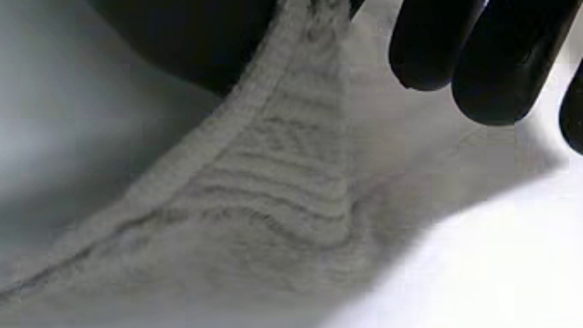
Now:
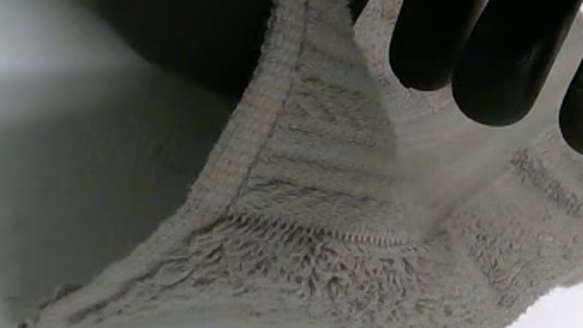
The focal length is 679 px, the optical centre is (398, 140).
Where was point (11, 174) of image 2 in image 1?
out of view
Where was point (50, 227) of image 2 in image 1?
out of view
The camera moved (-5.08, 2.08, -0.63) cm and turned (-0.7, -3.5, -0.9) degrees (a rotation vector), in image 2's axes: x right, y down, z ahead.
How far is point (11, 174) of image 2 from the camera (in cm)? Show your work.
Match in image 1: out of view, so can't triangulate
Depth by eye ≈ 14.9 cm
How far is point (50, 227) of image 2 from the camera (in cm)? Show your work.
Match in image 1: out of view, so can't triangulate
Depth by eye ≈ 14.9 cm
